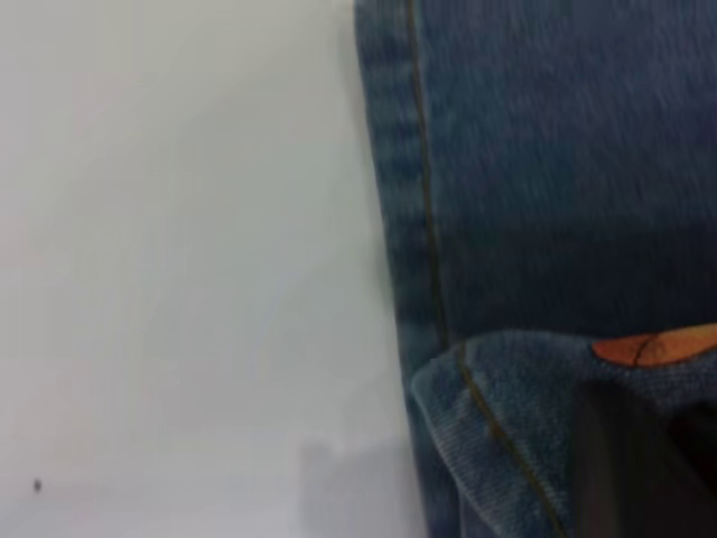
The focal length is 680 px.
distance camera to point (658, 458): 0.100 meters.
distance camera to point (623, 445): 0.102 meters.
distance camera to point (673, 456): 0.100 meters.
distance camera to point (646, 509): 0.086 meters.
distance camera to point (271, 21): 0.194 meters.
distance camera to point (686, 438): 0.106 meters.
